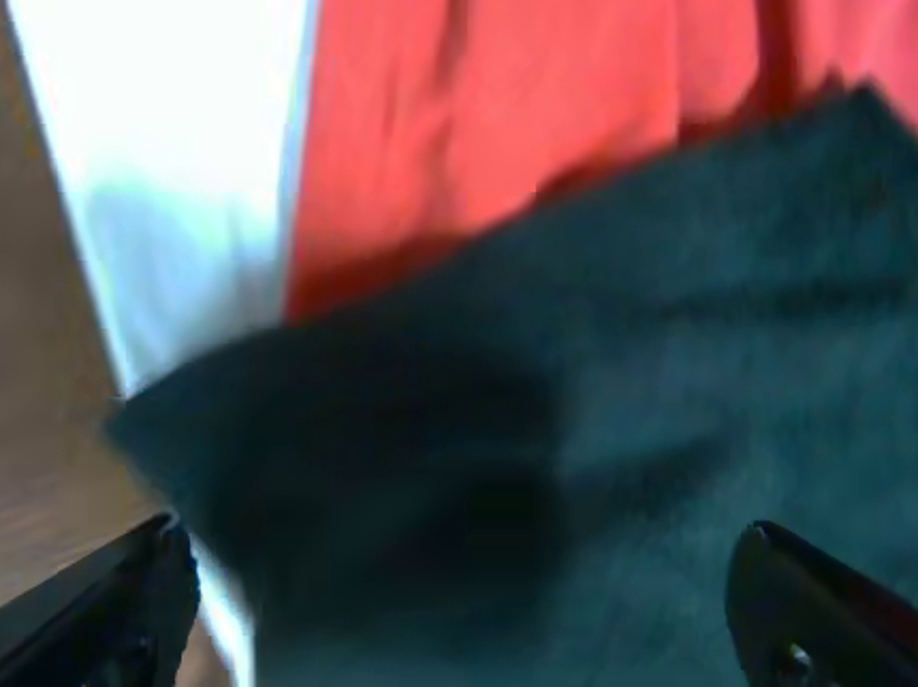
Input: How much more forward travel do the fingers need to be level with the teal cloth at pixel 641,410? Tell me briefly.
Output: The teal cloth at pixel 641,410: 43 millimetres.
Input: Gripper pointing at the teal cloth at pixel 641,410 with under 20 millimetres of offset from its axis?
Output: no
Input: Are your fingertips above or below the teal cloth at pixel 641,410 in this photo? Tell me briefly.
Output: The fingertips appear below the teal cloth at pixel 641,410 in the photo.
